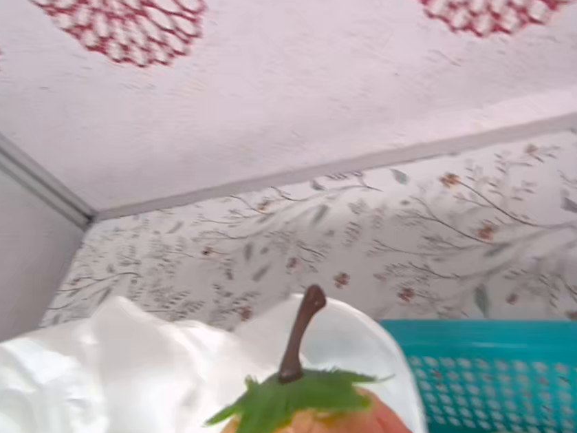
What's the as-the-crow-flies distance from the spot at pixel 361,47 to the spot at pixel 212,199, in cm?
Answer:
29.5
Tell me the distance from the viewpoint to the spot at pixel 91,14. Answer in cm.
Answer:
53.7
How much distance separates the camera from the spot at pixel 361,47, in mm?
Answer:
481
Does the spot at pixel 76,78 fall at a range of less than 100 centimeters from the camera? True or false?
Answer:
True
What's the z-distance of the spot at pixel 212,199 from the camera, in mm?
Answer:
669
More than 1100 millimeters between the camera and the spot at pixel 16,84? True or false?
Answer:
False
